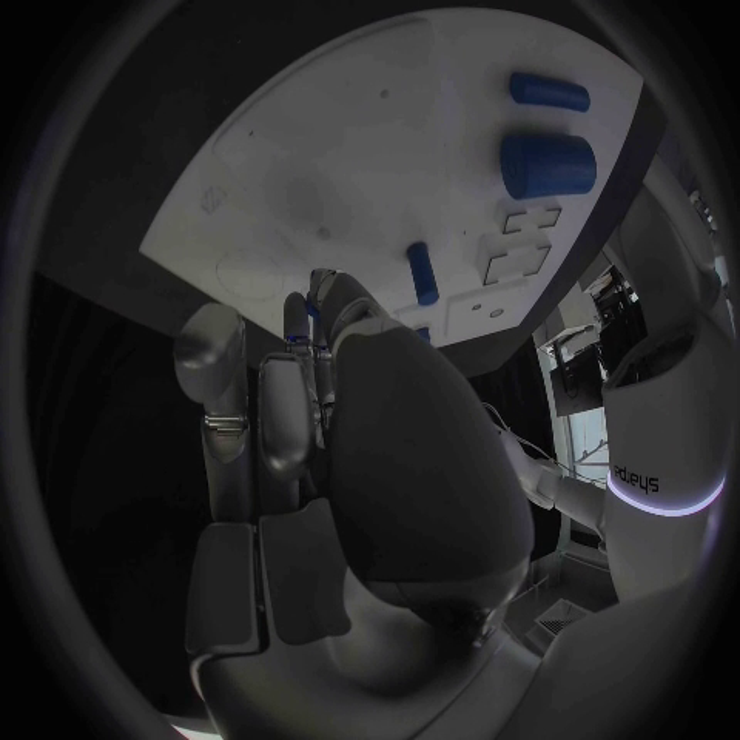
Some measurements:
Operator: Is the surface at (372, 205) less than 300 millimetres from the camera?
Robot: yes
Operator: How far off is the surface at (306, 265) from whoever took this picture? Say it as you would aloud.
Robot: one hundred sixty-six millimetres
Operator: Please determine how far apart the surface at (520, 247) and the surface at (438, 326) are. Say it as you would aloud.
Robot: one hundred sixty-three millimetres
Operator: Estimate how far from the lens the surface at (520, 247) is. Say it as you would aloud.
Robot: one hundred forty-two millimetres
Operator: What depth does the camera see the surface at (369, 187) at? Say it as you would aloud.
Robot: one hundred two millimetres
Operator: How far back from the lens is the surface at (438, 326)? Say it as you would aloud.
Robot: two hundred ninety-nine millimetres
Operator: closer to camera: the surface at (259, 279) or the surface at (228, 255)?
Robot: the surface at (228, 255)
Operator: How far are the surface at (259, 279) and the surface at (372, 205) from each other? Say it as you would aloud.
Robot: one hundred fifteen millimetres
